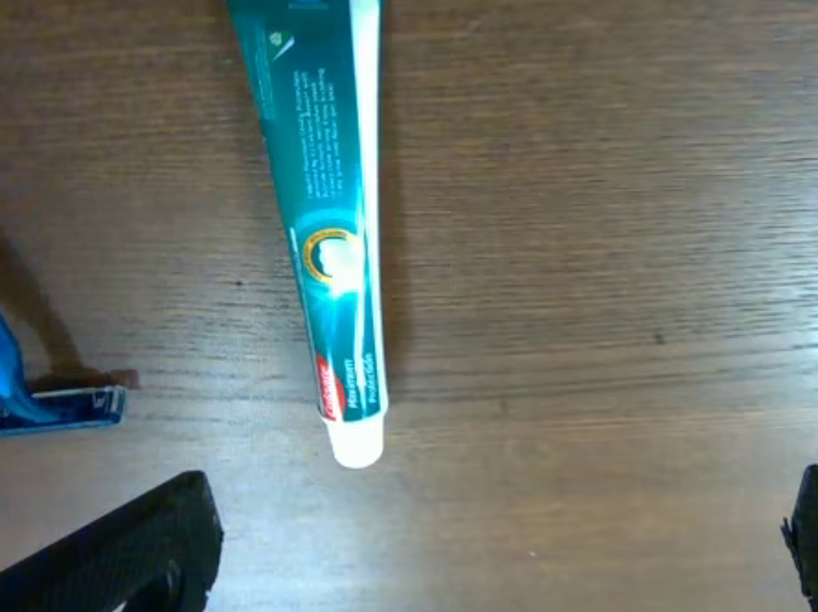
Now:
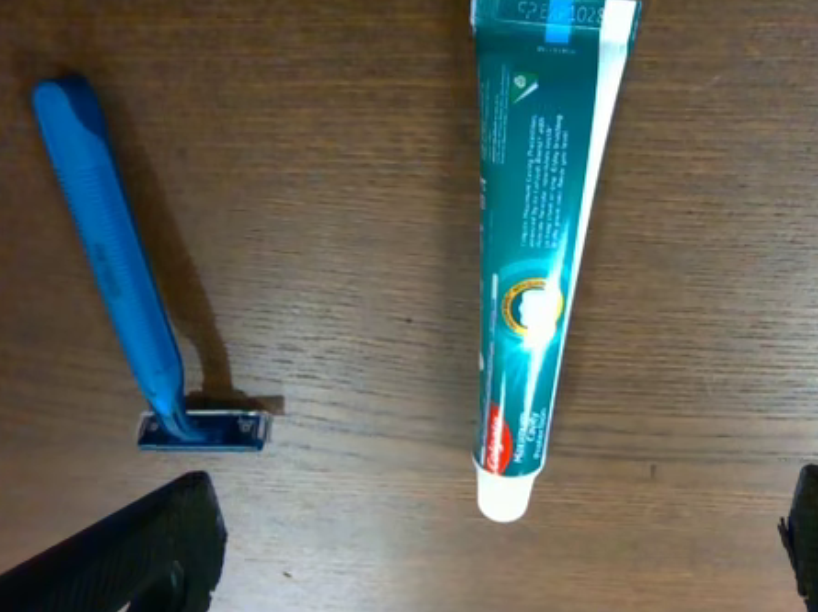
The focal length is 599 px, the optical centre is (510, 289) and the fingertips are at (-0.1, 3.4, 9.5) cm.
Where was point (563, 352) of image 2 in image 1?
[381, 299]
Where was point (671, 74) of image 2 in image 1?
[432, 23]
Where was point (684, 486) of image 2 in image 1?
[536, 419]
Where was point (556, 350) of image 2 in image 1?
[368, 296]
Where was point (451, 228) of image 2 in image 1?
[259, 189]
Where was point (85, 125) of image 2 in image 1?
out of view
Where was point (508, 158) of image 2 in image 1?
[279, 114]
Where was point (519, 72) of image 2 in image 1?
[273, 30]
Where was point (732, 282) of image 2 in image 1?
[534, 219]
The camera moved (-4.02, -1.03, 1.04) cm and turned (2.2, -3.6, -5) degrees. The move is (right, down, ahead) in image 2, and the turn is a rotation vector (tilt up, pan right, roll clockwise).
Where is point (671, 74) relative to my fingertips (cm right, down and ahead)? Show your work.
Same point in image 1: (432, 23)
Lens distortion: small
Corrected for the turn = (432, 23) rotated by (-2.2, 3.6, 5) degrees = (493, 47)
Parallax in x = 493 - 671 = -178 px
Pixels from centre = 493 - 510 = -17 px
Depth = (focal length * move right - pixels from centre * move ahead) / parallax = (599 * (-4.02) - (-17) * 1.04) / (-178) = (-2407.98 - (-17.68)) / (-178) = -2390.3 / (-178) = 13.4 cm
Right of the camera = (x - centre x) * depth / focal length = (671 - 510) * 13.4 / 599 = 3.6 cm
Down from the camera = (y - centre y) * depth / focal length = (74 - 289) * 13.4 / 599 = -4.8 cm
From the fingertips = (right, down, depth) - fingertips = (3.6, -4.8, 13.4) - (-0.1, 3.4, 9.5) = (3.7, -8.2, 3.9) cm
Is that point where the fingertips would close? no
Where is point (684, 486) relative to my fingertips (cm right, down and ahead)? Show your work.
Same point in image 1: (536, 419)
Lens distortion: small
Corrected for the turn = (536, 419) rotated by (-2.2, 3.6, 5) degrees = (562, 447)
Parallax in x = 562 - 684 = -122 px
Pixels from centre = 562 - 510 = 52 px
Depth = (focal length * move right - pixels from centre * move ahead) / parallax = (599 * (-4.02) - 52 * 1.04) / (-122) = (-2407.98 - 54.08) / (-122) = -2462.06 / (-122) = 20.2 cm
Right of the camera = (x - centre x) * depth / focal length = (684 - 510) * 20.2 / 599 = 5.9 cm
Down from the camera = (y - centre y) * depth / focal length = (486 - 289) * 20.2 / 599 = 6.6 cm
From the fingertips = (right, down, depth) - fingertips = (5.9, 6.6, 20.2) - (-0.1, 3.4, 9.5) = (6.0, 3.2, 10.7) cm
Is that point where the fingertips would close? no
